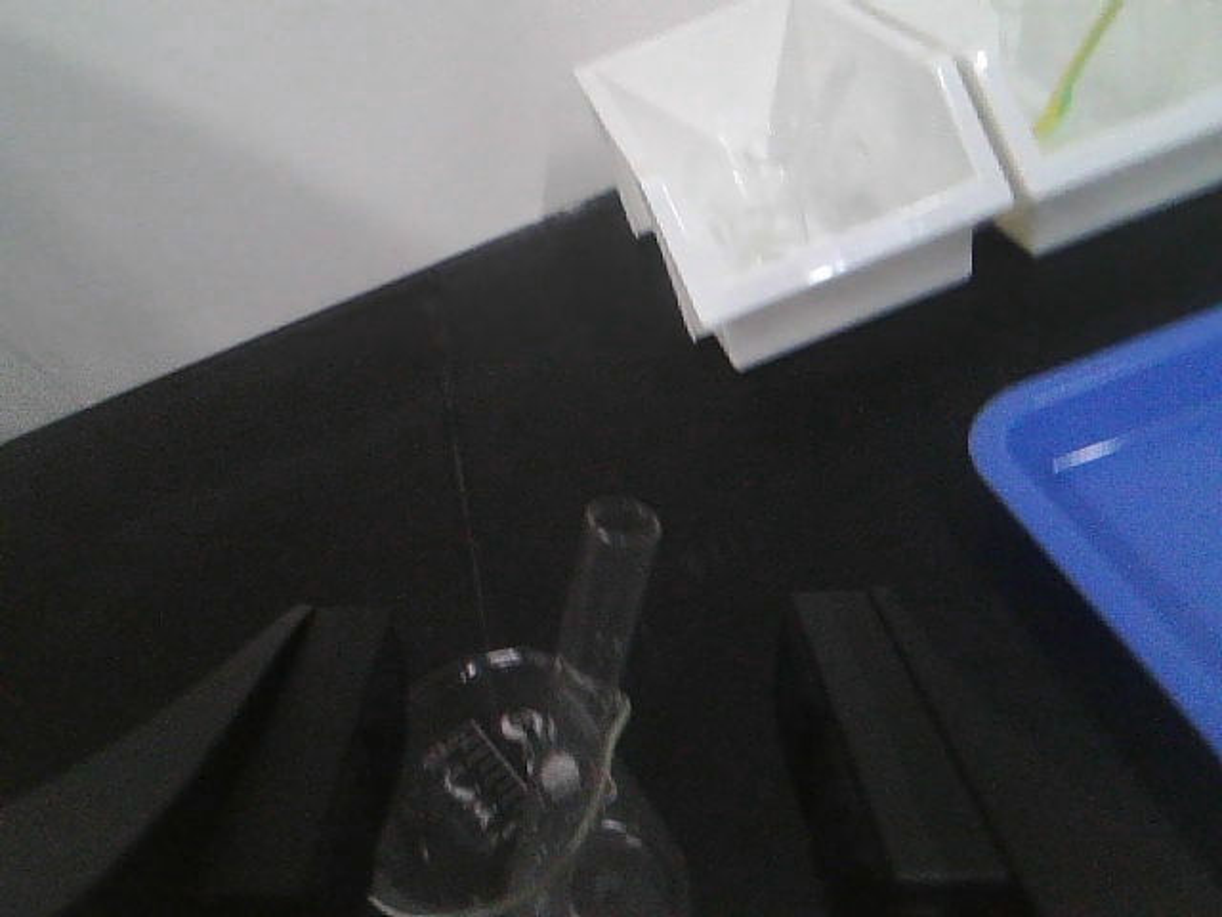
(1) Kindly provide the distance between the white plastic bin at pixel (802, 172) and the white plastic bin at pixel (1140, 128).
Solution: Roughly 19.9 cm.
